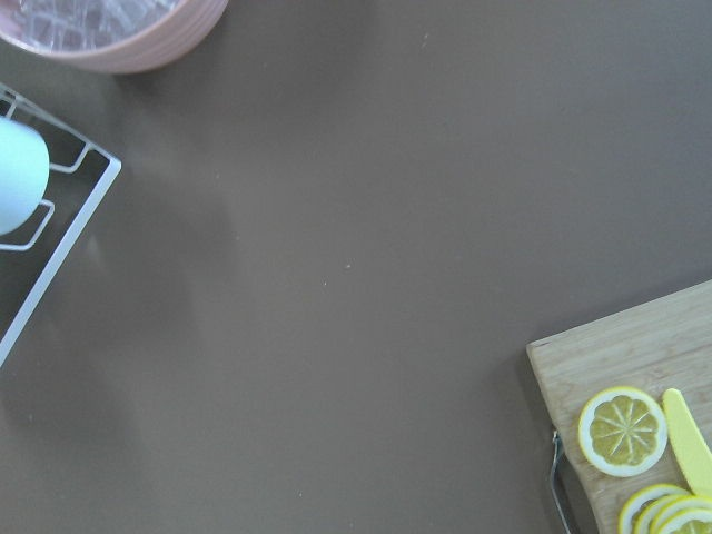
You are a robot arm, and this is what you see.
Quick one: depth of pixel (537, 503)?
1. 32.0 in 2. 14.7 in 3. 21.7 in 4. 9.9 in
2
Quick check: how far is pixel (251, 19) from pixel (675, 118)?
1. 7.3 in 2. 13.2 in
2
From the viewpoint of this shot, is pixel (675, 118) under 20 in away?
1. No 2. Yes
2
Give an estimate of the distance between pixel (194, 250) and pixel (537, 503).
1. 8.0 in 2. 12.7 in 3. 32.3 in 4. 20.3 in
2
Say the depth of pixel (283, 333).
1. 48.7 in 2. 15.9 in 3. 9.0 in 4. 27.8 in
2
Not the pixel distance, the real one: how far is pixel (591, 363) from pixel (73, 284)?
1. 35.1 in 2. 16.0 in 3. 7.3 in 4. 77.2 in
2
